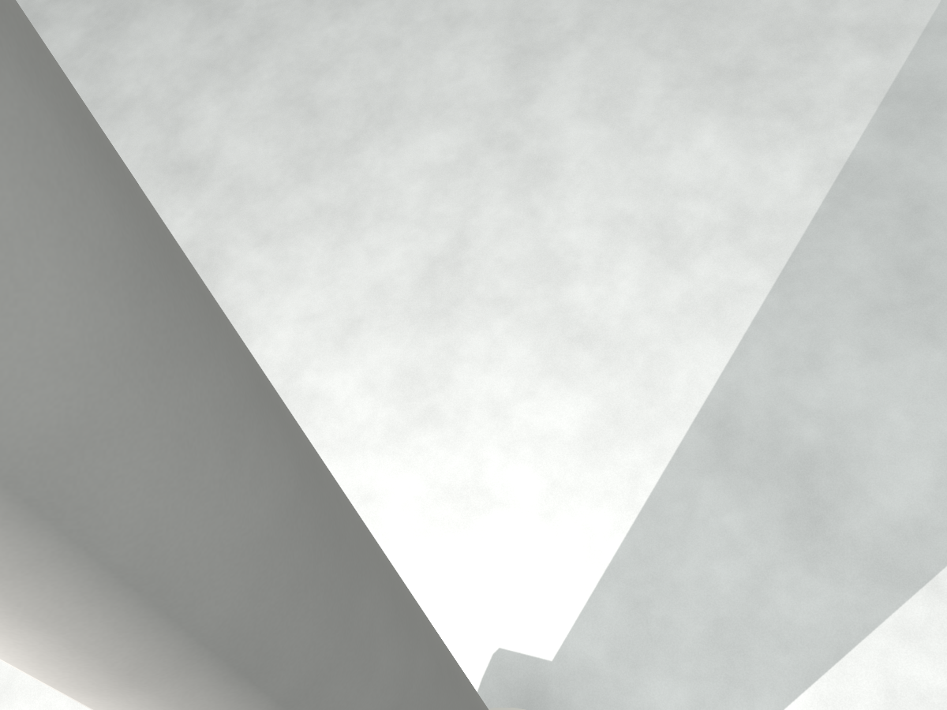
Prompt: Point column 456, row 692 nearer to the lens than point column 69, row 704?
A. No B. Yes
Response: B. Yes

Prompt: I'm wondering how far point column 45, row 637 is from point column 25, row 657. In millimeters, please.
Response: 10 mm

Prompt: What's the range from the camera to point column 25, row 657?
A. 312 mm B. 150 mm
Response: B. 150 mm

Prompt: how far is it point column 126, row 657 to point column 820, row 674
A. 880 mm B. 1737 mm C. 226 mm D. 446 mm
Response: D. 446 mm

